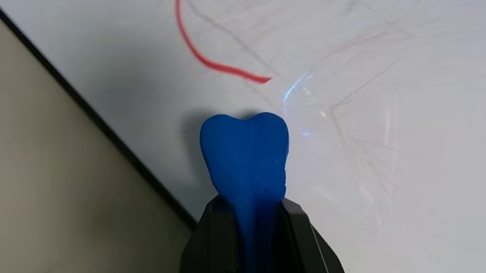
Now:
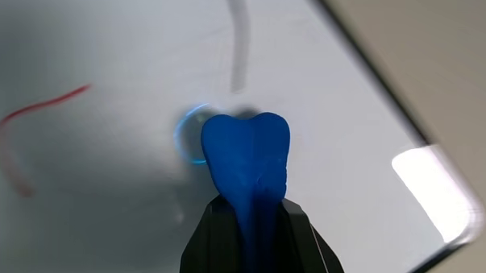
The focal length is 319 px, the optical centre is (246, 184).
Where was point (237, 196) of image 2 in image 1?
moved
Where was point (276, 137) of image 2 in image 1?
moved
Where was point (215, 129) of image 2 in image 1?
moved
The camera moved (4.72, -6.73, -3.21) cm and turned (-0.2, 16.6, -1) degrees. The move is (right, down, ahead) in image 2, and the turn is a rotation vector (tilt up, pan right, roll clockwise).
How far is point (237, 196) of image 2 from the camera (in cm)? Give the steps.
In image 1: it moved, so can't triangulate
Depth by eye ~ 11.5 cm
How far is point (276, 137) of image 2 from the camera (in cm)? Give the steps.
In image 1: it moved, so can't triangulate
Depth by eye ~ 12.4 cm
